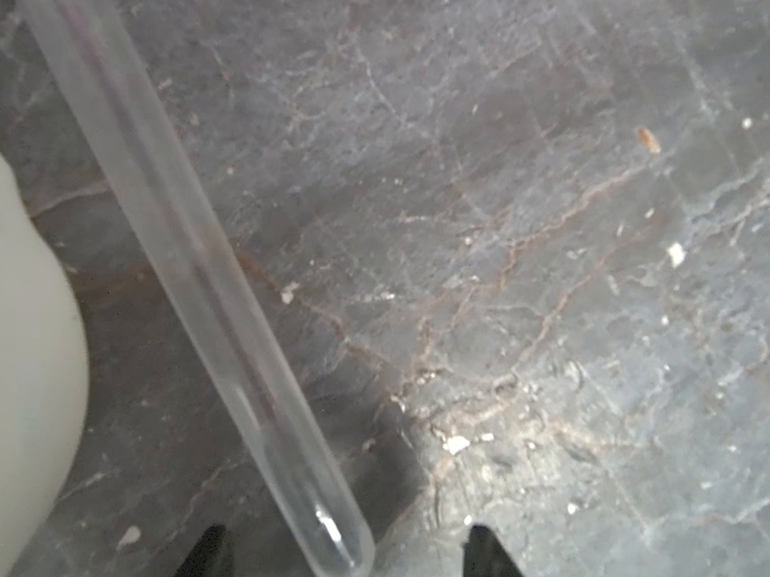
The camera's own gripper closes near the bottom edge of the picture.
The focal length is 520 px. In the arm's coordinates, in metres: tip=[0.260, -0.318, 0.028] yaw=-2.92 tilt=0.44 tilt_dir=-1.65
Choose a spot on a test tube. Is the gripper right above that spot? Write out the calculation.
Test tube: at (156, 201)
Where the gripper would land: (332, 514)
Gap right in the image: about -0.035 m
Gap up in the image: about 0.062 m
Image right, in the arm's axes = (cos(yaw), sin(yaw)) = (cos(-2.92), sin(-2.92)) = (-0.976, -0.220)
Image up, in the arm's axes = (-sin(yaw), cos(yaw)) = (0.220, -0.976)
Move = gap right * image right + gap up * image up = -0.035 * (-0.976, -0.220) + 0.062 * (0.220, -0.976) = (0.048, -0.053) m
Target = tip + move = (0.260, -0.318) + (0.048, -0.053) = (0.308, -0.371) m
Length of the move = sqrt(0.048^2 + (-0.053)^2) = 0.072 m
Lined up (within 0.02 m)? 0.072 >= 0.02, so no
